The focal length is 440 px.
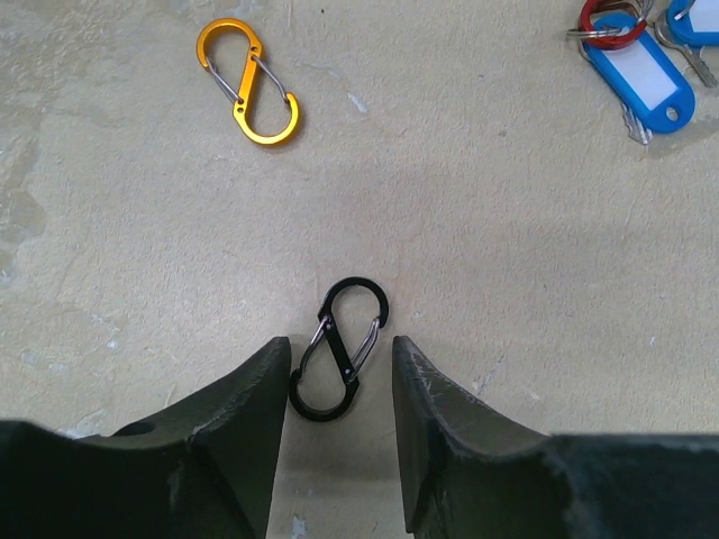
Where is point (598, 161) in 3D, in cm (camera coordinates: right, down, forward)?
(8.4, -4.0, 15.6)

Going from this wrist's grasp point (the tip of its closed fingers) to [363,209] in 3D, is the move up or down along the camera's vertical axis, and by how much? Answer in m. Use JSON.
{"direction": "up", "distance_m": 0.048}

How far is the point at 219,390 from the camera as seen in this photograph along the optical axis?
0.308 ft

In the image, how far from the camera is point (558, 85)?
6.22 inches

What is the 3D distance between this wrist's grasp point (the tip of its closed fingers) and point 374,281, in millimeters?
25

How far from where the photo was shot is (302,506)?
0.149 metres

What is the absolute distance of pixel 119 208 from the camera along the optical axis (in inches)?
6.15

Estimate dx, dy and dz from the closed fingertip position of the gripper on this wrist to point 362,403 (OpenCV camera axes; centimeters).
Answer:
(0.7, 2.0, 0.3)

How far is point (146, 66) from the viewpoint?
0.160 metres

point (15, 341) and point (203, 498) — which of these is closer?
point (203, 498)

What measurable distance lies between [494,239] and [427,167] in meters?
0.035

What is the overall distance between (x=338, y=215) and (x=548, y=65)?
95 millimetres

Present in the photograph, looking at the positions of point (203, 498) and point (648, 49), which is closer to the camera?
point (203, 498)

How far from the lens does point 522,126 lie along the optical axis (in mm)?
157

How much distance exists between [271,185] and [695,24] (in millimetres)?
163

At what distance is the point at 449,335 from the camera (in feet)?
0.500

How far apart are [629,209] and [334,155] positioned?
108mm

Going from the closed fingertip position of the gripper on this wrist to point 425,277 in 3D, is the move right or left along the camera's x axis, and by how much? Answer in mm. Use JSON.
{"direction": "right", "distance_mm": 29}

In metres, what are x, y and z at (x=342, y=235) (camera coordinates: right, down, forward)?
(-0.008, -0.013, 0.155)

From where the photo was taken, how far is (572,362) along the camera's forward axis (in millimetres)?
152

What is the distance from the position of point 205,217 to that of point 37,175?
0.210 ft

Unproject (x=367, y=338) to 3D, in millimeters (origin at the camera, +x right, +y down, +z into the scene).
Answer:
(1, 23, 152)

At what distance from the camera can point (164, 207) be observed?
0.156 metres

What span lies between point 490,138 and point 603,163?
0.137 feet
